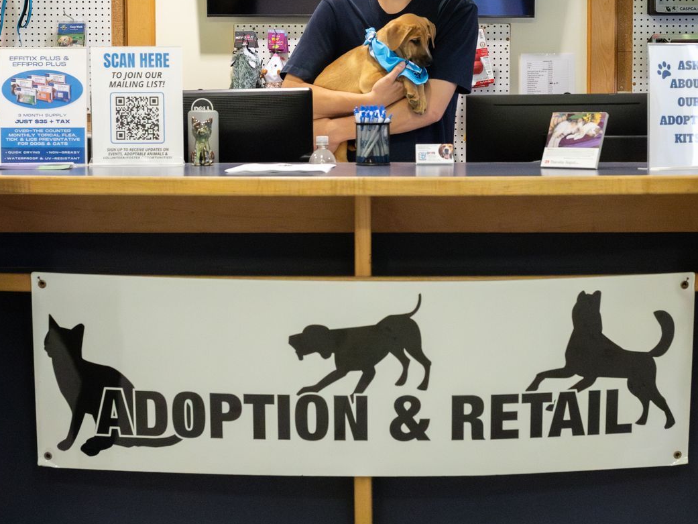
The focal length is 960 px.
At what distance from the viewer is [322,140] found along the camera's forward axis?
236 cm

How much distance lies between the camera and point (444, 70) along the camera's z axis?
3.21 meters

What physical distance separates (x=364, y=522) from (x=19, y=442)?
0.77m

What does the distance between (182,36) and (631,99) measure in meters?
2.71

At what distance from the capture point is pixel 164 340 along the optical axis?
2.01 m

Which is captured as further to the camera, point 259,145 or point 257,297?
point 259,145

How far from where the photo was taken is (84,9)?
15.0 feet

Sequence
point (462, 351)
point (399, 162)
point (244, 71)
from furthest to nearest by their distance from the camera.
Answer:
point (244, 71)
point (399, 162)
point (462, 351)

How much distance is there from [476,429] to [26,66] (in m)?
1.33

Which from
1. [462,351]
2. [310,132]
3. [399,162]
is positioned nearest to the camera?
[462,351]

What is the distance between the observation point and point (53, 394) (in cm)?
206

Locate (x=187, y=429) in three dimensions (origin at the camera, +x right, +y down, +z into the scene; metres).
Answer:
(-0.34, 0.35, 2.03)

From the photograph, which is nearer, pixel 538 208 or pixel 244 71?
pixel 538 208

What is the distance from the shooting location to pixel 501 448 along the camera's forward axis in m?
2.00

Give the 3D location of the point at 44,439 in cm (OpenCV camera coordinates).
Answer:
(-65, 38, 209)

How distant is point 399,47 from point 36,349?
5.04 feet

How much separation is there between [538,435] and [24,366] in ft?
3.67

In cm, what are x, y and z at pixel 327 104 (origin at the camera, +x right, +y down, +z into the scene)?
(-7, -51, 310)

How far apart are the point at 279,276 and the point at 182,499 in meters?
0.54

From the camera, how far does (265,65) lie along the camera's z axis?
4556 millimetres

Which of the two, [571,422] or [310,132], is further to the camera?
[310,132]

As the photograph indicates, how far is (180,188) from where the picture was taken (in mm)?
1882

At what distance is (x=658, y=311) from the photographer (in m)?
1.97
